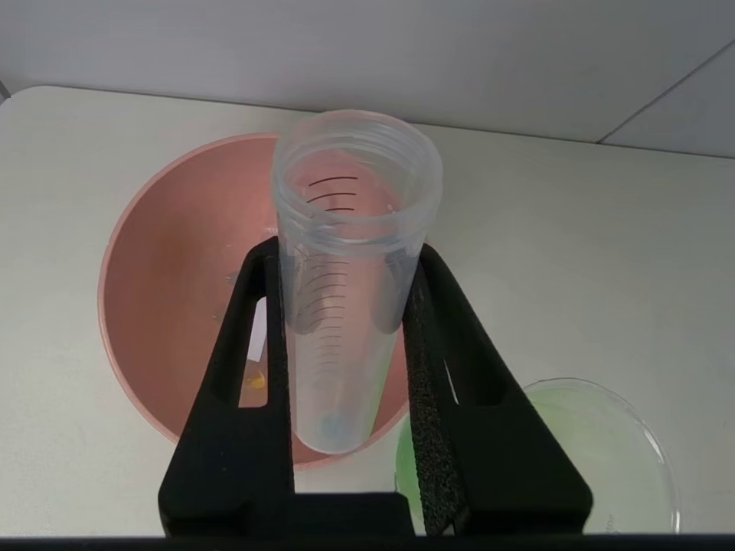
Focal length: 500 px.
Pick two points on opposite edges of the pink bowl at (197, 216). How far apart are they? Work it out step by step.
Real span ≈ 12.1 cm
Opposite edges: (121, 385), (239, 136)
Apparent span = sqrt((239 - 121)^2 + (385 - 136)^2) = 276 px
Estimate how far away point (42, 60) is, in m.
0.283
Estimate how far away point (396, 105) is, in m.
0.315
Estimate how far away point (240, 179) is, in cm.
25.0
